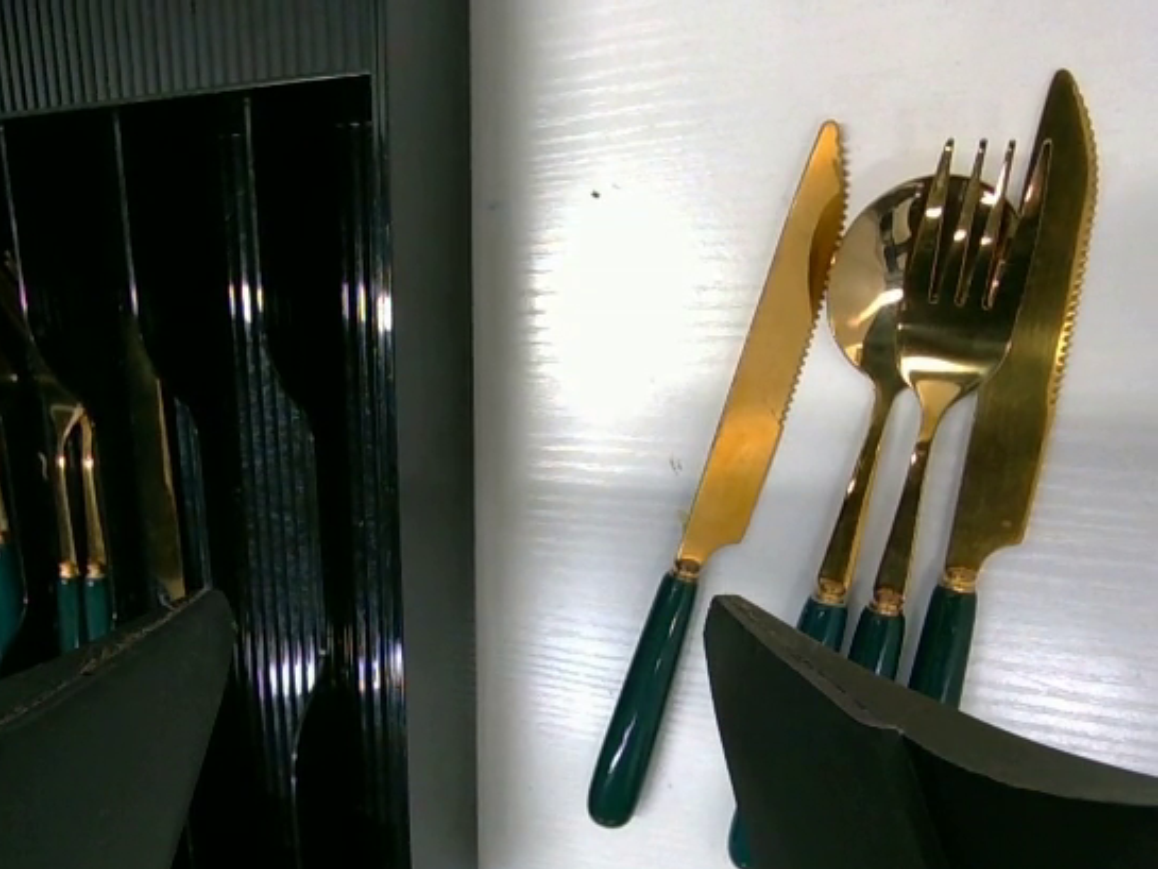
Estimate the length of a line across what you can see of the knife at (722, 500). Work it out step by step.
Real size: about 18.9 cm
Edges: (609, 824), (842, 159)
Size in the image = sqrt((842 - 609)^2 + (824 - 159)^2) = 705 px
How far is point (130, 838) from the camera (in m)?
0.110
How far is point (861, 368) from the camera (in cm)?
20.1
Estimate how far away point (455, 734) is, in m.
0.248
